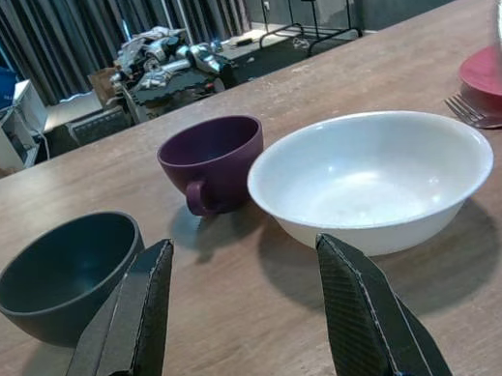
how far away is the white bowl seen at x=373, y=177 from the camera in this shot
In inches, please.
12.6 inches.
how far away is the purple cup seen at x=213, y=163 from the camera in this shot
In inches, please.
12.2 inches.
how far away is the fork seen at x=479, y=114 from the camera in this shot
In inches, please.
14.4 inches.
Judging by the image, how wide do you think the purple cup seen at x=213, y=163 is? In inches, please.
3.2 inches.
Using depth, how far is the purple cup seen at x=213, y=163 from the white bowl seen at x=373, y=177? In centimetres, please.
13.1 centimetres.
